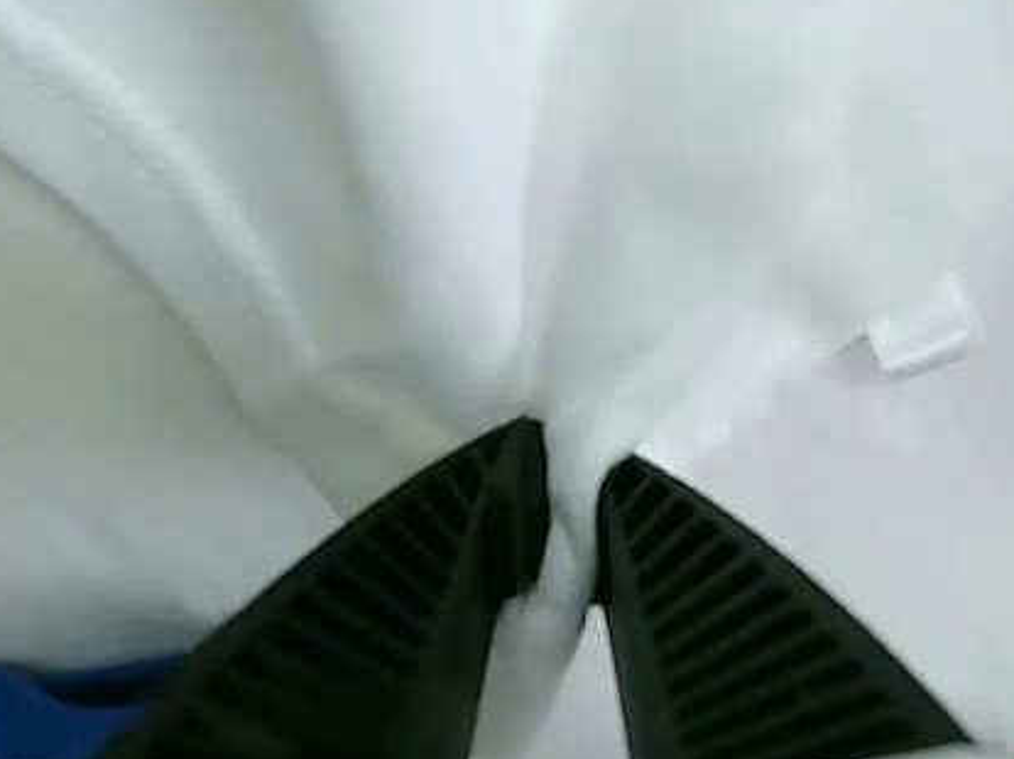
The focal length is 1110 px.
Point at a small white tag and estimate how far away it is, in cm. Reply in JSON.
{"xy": [939, 331], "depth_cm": 14.8}
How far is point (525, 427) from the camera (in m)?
0.14
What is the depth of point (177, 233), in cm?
14.6
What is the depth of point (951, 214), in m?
0.14
